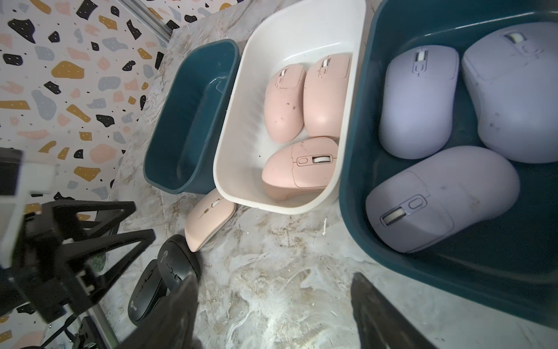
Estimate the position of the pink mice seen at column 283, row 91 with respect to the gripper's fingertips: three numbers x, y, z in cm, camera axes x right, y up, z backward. 1.1, 15.1, -16.1
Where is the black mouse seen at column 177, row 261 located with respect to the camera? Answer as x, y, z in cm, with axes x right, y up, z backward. -15.0, -12.6, -30.1
